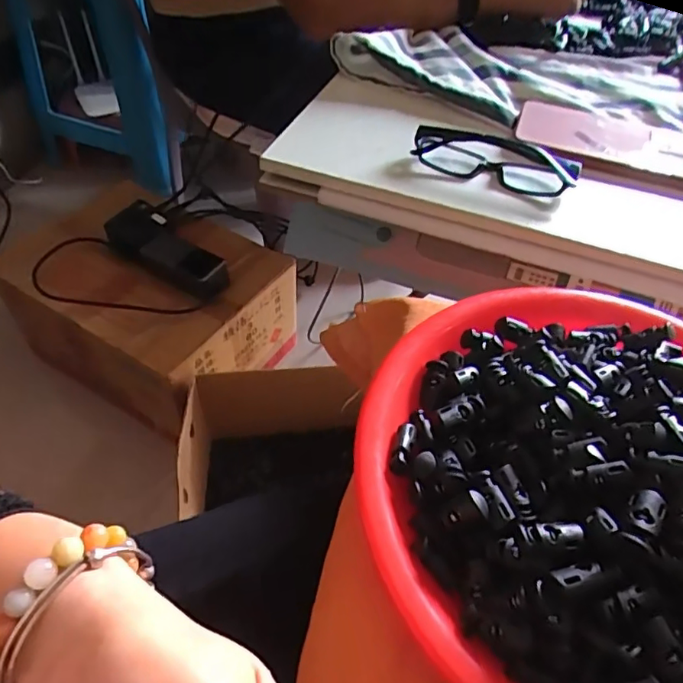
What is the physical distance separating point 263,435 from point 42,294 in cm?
36.9

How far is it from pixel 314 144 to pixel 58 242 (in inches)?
19.68

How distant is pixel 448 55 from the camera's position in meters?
0.580

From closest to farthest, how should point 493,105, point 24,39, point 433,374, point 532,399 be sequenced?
point 532,399 → point 433,374 → point 493,105 → point 24,39

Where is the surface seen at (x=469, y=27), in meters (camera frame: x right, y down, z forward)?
(0.159, -0.391, 0.679)

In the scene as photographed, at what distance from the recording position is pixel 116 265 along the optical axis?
0.823 metres

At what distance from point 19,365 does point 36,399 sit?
7.1cm

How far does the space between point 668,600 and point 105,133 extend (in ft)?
4.241

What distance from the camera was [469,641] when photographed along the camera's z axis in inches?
9.07

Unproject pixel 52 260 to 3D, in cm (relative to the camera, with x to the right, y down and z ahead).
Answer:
(-43.4, -12.2, 81.8)

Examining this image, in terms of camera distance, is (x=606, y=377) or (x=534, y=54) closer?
(x=606, y=377)

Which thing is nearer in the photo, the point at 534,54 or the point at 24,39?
the point at 534,54

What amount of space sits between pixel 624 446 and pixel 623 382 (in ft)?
0.180

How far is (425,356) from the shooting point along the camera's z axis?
326 mm

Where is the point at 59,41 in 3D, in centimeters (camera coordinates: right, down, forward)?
(-60.0, -63.8, 115.9)

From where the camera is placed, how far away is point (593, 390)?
0.956ft

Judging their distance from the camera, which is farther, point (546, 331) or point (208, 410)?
point (208, 410)

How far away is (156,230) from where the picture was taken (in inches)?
33.38

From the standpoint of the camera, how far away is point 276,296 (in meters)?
0.841

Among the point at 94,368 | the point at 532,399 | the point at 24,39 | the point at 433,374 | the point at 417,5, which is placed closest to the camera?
the point at 532,399

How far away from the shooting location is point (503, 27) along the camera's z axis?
2.366ft

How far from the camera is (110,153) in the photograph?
1209 millimetres

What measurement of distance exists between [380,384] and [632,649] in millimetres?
159
